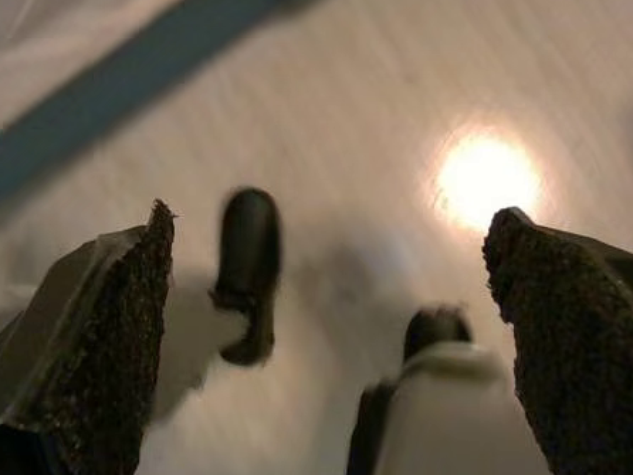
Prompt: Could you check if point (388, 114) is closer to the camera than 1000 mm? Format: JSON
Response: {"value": true}

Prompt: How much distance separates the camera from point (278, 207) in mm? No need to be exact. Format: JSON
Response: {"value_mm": 645}

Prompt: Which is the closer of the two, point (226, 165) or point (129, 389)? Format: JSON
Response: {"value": "point (129, 389)"}

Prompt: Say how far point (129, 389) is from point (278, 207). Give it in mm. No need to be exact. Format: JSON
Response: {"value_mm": 564}

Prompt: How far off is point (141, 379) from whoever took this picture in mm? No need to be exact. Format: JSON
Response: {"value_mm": 90}

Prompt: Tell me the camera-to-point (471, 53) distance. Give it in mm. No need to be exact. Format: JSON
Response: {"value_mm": 626}

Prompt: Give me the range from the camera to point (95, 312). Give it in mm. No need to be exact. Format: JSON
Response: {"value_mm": 71}

